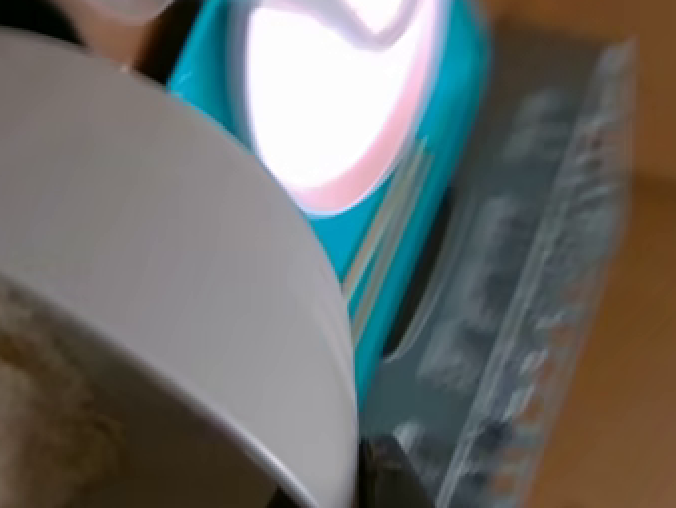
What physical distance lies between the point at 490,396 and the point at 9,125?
451mm

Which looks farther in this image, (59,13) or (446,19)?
(446,19)

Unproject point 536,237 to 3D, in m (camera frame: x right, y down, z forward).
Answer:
(0.153, -0.013, 0.498)

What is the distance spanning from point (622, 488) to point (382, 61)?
97.6 cm

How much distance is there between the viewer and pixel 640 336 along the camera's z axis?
111.0 cm

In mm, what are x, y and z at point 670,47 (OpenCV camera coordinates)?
(392, -243, 745)

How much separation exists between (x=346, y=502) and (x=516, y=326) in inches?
17.13

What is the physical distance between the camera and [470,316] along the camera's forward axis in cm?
49.8

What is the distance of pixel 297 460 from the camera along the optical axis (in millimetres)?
68

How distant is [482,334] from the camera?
0.49 meters

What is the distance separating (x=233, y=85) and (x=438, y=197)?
267 millimetres

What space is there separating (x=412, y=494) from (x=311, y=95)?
27.5 centimetres

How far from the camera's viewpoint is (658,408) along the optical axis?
3.537ft

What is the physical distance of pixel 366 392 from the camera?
0.51 m

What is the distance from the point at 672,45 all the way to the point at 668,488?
71.2 cm

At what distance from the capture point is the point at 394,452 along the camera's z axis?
0.275 feet

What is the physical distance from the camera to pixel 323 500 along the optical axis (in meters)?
0.07

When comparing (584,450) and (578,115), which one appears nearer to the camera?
(578,115)

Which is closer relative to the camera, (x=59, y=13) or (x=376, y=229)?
(x=59, y=13)

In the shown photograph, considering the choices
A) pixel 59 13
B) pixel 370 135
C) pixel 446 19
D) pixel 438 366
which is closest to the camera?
pixel 59 13

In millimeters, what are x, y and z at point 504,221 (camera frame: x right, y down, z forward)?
(131, -25, 508)

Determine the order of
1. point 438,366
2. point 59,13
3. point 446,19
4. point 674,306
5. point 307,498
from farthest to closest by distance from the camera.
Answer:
point 674,306
point 438,366
point 446,19
point 59,13
point 307,498

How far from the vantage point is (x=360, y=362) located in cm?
48.5
